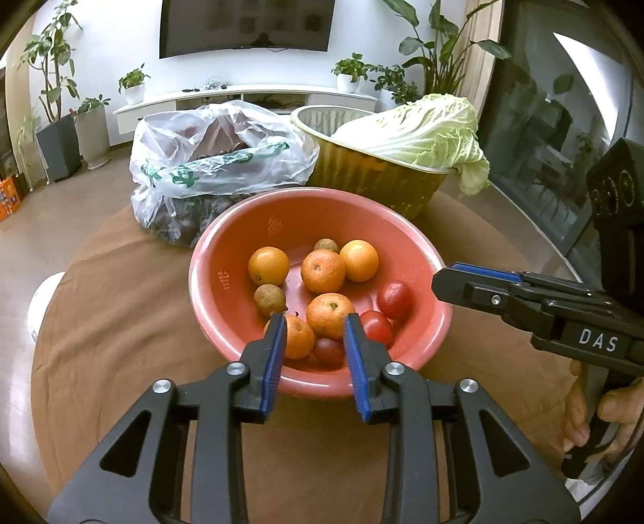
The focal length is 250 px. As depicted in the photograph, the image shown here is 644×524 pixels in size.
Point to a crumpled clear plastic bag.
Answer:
(217, 161)

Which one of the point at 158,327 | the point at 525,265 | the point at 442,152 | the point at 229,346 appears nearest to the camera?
the point at 229,346

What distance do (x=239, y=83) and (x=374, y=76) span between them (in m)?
1.178

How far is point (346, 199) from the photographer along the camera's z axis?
26.9 centimetres

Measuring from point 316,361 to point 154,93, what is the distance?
2213 millimetres

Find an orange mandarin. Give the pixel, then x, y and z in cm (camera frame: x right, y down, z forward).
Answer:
(298,337), at (-1.2, 5.7, 17.7)

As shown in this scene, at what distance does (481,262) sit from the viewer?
0.328 m

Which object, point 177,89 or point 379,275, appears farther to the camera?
point 177,89

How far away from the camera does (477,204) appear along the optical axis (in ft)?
5.740

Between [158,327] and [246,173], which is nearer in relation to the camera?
[158,327]

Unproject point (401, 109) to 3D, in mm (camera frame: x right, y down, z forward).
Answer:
(126, -219, 299)

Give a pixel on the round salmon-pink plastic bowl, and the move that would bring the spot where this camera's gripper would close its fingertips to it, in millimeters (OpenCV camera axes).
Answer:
[241,225], offset (-70, -67, 100)

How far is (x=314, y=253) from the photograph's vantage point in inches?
9.42

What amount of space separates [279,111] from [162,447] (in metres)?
2.128

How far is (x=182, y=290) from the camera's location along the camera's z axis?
0.231 m

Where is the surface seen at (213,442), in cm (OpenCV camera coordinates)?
(-2.4, 4.4, 4.4)

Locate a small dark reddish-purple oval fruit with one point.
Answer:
(329, 350)

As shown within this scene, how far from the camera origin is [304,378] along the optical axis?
0.129m

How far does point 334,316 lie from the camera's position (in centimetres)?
19.9

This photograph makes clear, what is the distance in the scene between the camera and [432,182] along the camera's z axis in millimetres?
303

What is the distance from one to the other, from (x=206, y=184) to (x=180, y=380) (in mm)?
180
